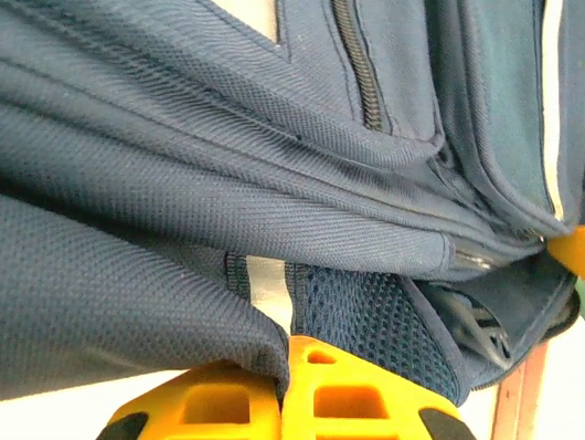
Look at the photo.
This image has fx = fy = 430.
distance camera pixel (114,150)
Answer:
roughly 7.5 cm
distance camera pixel (421,354)
Answer:
roughly 12.5 cm
distance camera pixel (255,389)
Answer:
roughly 7.1 cm
distance camera pixel (394,408)
Answer:
roughly 6.5 cm
distance camera pixel (301,176)
Answer:
roughly 10.0 cm
distance camera pixel (367,314)
Answer:
roughly 12.7 cm
